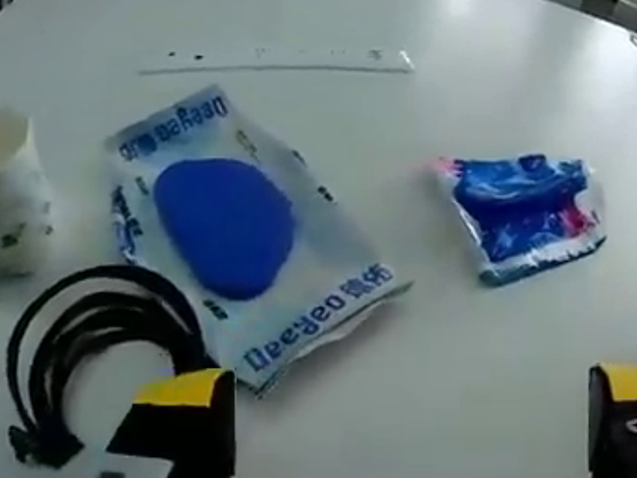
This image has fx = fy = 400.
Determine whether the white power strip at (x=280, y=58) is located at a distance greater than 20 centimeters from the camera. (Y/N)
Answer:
Y
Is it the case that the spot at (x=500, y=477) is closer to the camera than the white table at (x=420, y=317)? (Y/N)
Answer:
Y
